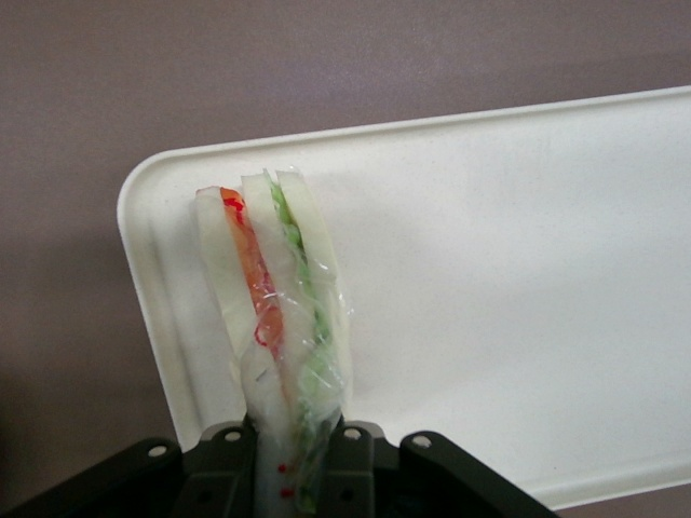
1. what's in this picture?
A black gripper is holding a clear-wrapped sandwich with red and green fillings over a white tray on a brownish surface.
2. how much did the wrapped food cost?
Can't tell the price from the photo.
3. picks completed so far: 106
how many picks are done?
106 picks are done.
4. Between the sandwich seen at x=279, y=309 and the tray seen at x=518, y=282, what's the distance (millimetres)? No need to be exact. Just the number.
169
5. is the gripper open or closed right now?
Closed on an item
